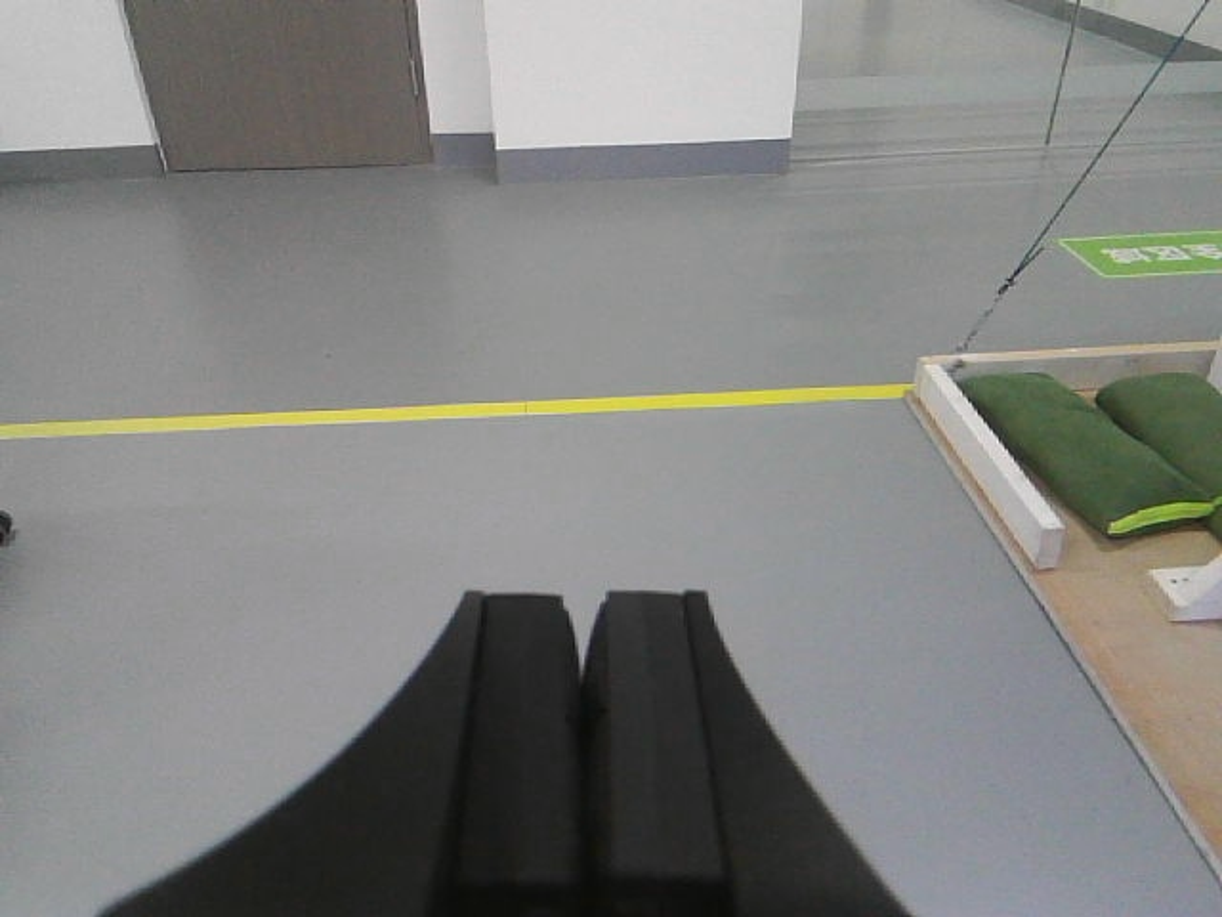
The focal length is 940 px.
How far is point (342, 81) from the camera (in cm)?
315.2
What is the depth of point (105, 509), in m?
1.644
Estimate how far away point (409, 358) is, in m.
2.081
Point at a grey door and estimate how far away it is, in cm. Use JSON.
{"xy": [277, 77], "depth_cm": 314.0}
